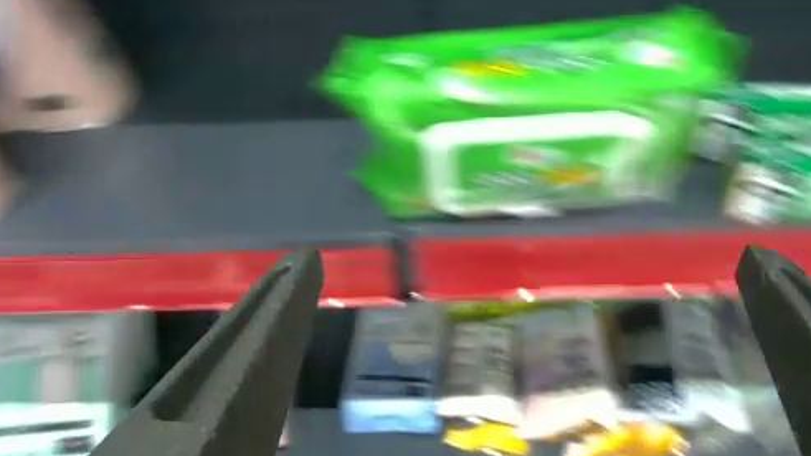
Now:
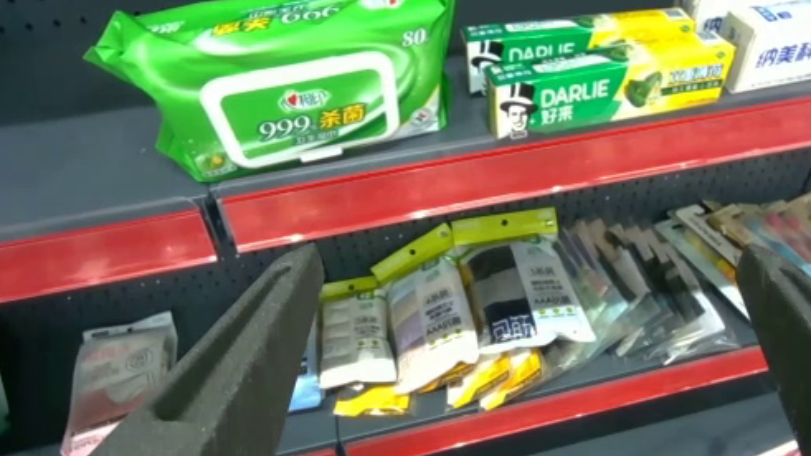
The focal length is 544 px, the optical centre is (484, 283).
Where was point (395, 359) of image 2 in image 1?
[519, 400]
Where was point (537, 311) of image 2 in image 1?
[681, 381]
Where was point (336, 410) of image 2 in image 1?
[446, 439]
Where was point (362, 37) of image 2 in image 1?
[616, 96]
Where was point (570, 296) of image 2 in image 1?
[720, 371]
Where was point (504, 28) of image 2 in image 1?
[750, 90]
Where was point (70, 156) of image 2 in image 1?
[264, 165]
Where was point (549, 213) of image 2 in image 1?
hidden
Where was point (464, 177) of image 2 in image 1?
[680, 257]
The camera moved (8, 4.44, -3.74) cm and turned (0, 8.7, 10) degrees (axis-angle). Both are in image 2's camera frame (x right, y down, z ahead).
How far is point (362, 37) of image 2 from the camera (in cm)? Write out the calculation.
Same point in image 1: (616, 96)
Lens distortion: small
Without the rotation = (616, 96) rotated by (0, -8.7, -10) degrees = (498, 87)
Parallax in x = 498 − 362 = 136 px
Pixels from centre = 498 − 484 = 14 px
Depth = (focal length × move right − pixels from centre × move ahead) ÷ parallax = (544 × 8 − 14 × (-3.74)) ÷ 136 = (4352 − (-52.36)) ÷ 136 = 4404.36 ÷ 136 = 32.4 cm
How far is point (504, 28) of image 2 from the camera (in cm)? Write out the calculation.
Same point in image 1: (750, 90)
Lens distortion: small
Without the rotation = (750, 90) rotated by (0, -8.7, -10) degrees = (620, 67)
Parallax in x = 620 − 504 = 116 px
Pixels from centre = 620 − 484 = 136 px
Depth = (focal length × move right − pixels from centre × move ahead) ÷ parallax = (544 × 8 − 136 × (-3.74)) ÷ 116 = (4352 − (-508.64)) ÷ 116 = 4860.64 ÷ 116 = 41.9 cm
